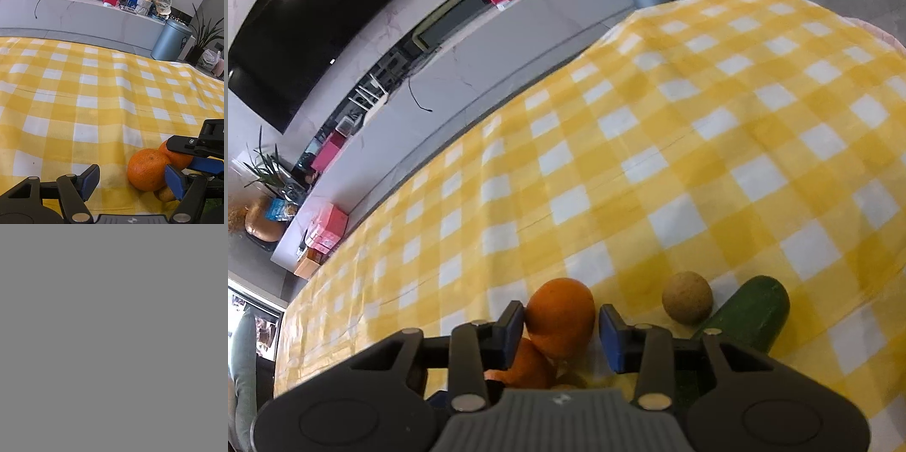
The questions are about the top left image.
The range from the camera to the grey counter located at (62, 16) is 125.0 cm.
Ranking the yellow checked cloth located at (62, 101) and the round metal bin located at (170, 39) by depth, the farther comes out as the round metal bin.
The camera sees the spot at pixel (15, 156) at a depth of 15.2 cm.
